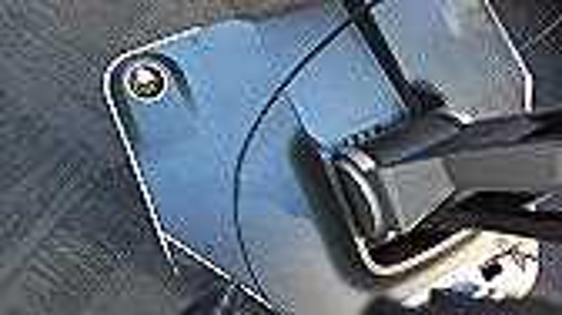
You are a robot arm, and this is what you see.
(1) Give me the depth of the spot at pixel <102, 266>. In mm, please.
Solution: 622 millimeters.
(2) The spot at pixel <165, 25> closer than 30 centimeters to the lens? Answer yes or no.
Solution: No.
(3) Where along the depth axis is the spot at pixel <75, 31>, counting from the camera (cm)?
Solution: 63.1 centimeters.
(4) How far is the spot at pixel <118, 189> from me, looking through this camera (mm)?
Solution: 634 millimeters.
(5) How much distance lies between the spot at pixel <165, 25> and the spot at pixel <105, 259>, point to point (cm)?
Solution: 52.7 centimeters.
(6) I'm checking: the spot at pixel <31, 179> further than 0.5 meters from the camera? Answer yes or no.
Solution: Yes.
